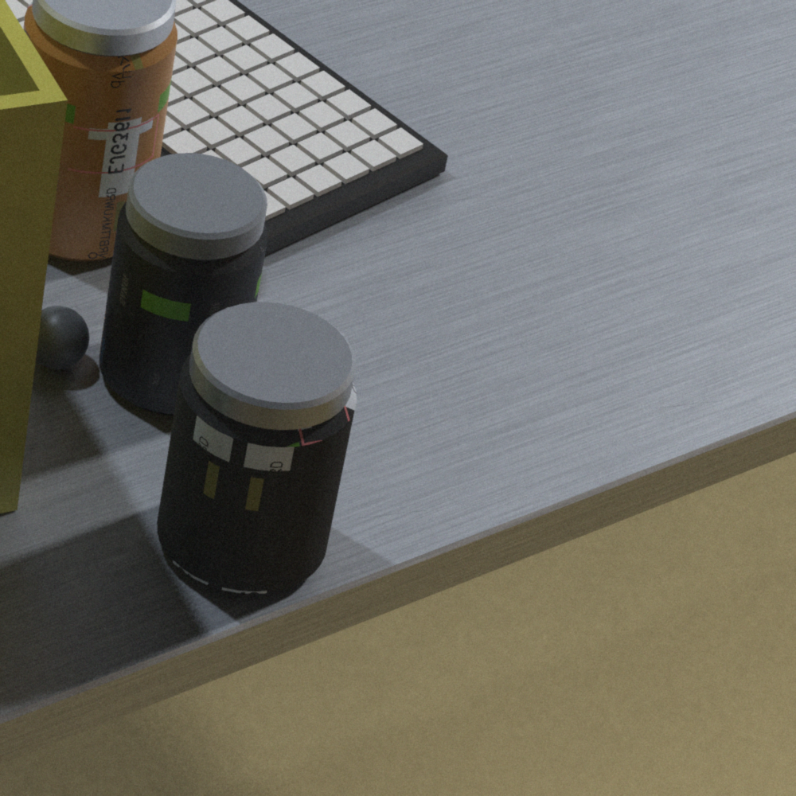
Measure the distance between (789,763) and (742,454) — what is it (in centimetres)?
96.1

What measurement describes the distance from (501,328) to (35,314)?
0.299 metres

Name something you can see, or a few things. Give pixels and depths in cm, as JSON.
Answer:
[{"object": "jar", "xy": [177, 269], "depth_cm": 149.9}]

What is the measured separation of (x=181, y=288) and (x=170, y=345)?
33 millimetres

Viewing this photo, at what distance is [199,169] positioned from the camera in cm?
152.5

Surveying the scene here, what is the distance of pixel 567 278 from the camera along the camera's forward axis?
5.528 ft

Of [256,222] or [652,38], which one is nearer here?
[256,222]

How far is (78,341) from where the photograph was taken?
5.105 feet

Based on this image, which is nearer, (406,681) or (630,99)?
(630,99)

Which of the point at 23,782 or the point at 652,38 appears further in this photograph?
the point at 23,782

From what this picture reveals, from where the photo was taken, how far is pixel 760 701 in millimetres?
2591

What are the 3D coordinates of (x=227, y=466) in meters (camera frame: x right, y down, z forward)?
(-0.071, 0.028, 1.427)

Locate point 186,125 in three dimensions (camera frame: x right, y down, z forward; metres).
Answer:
(-0.104, -0.135, 1.702)

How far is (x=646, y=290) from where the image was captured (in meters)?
1.687

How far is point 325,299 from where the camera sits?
1.642m

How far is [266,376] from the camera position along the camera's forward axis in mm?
1419

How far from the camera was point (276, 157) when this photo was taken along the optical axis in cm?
169.3

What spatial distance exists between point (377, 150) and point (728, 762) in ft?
3.112
